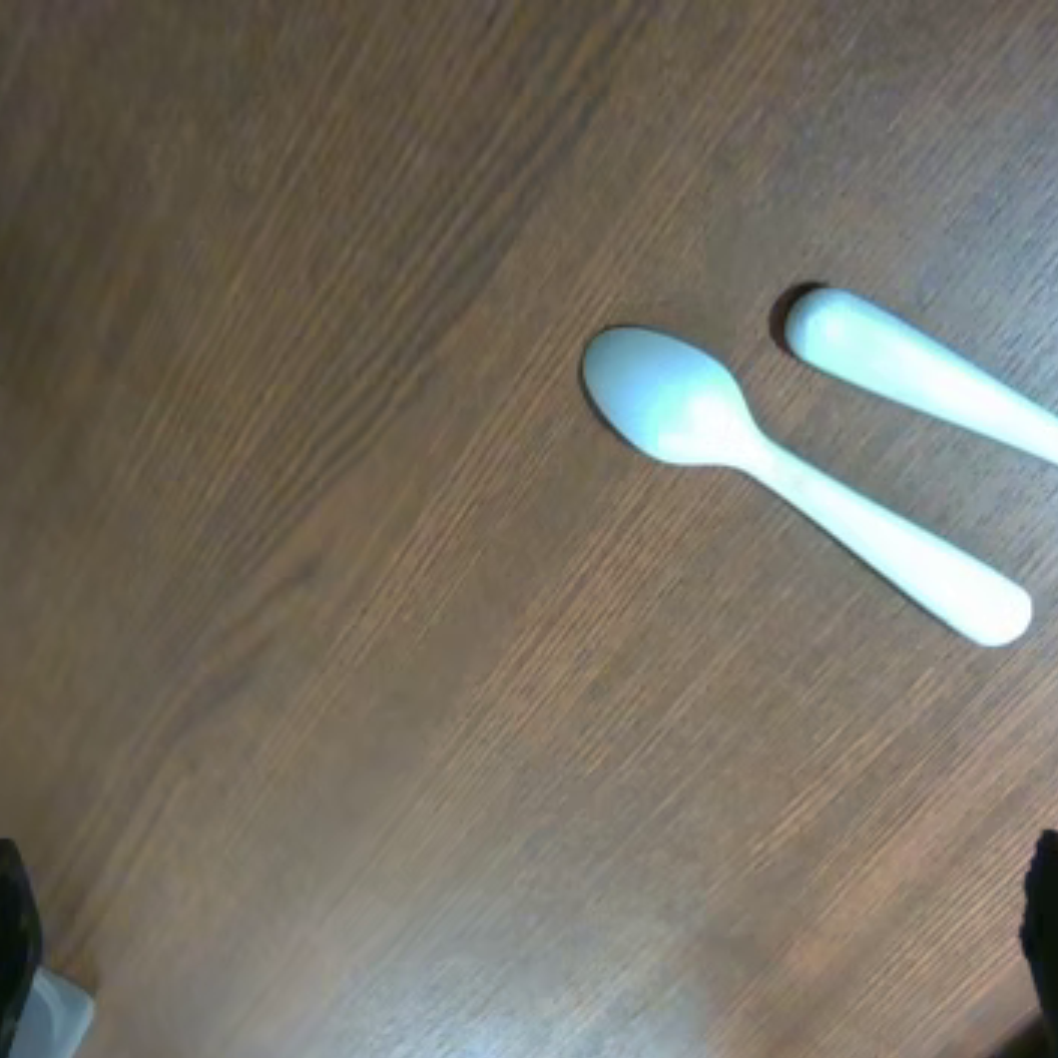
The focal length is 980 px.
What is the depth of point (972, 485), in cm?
29.2
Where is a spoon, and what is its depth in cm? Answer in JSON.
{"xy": [665, 389], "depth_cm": 28.2}
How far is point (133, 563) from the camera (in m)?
0.331
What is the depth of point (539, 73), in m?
0.267
